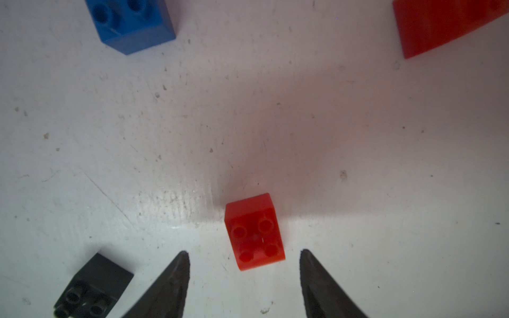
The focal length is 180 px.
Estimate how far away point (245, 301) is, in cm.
14.9
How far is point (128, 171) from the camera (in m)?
0.118
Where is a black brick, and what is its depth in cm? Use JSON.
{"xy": [93, 286], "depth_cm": 11.8}
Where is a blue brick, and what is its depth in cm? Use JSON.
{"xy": [132, 24], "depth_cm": 8.7}
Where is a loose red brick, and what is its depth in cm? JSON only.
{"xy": [253, 231], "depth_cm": 10.9}
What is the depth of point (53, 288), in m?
0.138
